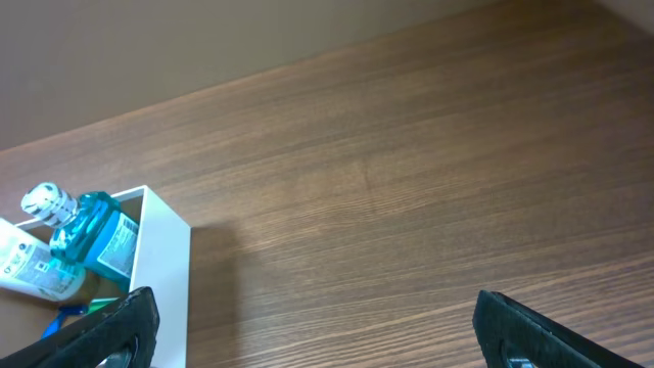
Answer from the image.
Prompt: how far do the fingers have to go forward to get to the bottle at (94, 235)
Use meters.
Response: 0.204 m forward.

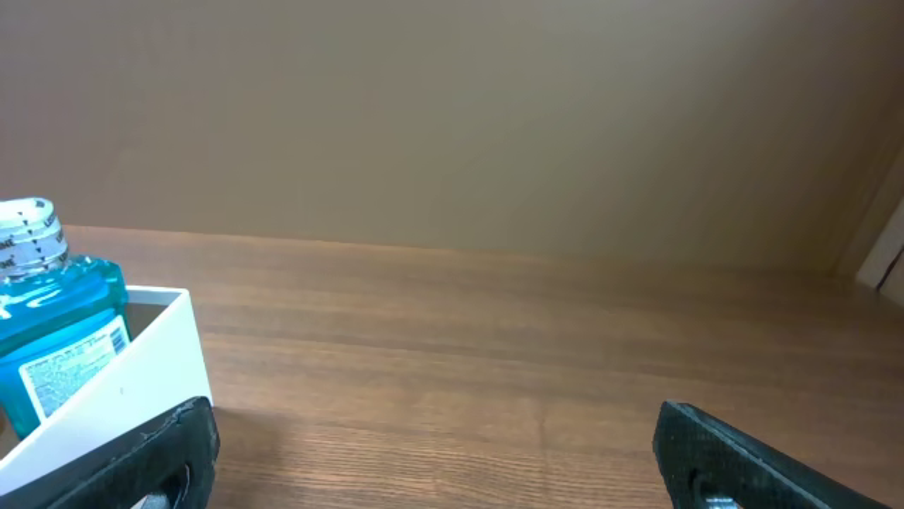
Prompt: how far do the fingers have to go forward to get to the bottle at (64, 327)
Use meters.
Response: 0.136 m forward.

